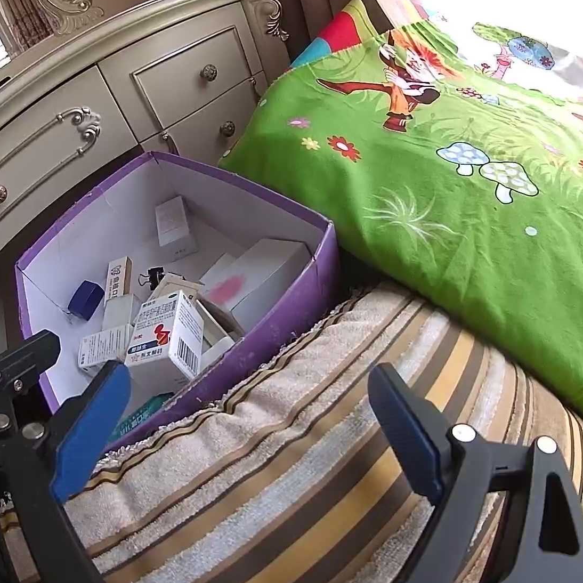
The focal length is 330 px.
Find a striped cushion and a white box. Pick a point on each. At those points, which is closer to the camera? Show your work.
Striped cushion: at (269, 507), depth ~ 8.5 cm
White box: at (163, 355), depth ~ 20.2 cm
Comparison: 8.5 < 20.2
Answer: striped cushion
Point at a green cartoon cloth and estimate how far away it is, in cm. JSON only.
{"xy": [477, 161], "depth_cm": 23.3}
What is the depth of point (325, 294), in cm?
22.6
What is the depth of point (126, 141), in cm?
44.9
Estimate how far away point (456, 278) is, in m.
0.175
